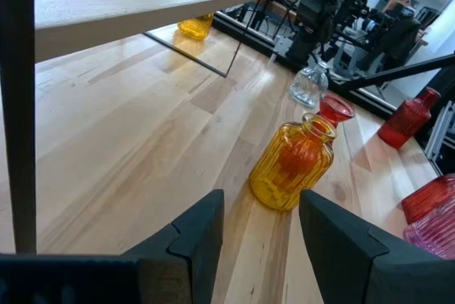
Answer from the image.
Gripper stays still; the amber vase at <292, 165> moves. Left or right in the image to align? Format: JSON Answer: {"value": "left"}
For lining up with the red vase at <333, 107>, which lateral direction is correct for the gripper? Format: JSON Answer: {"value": "right"}
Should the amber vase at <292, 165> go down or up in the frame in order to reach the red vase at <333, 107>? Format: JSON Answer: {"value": "up"}
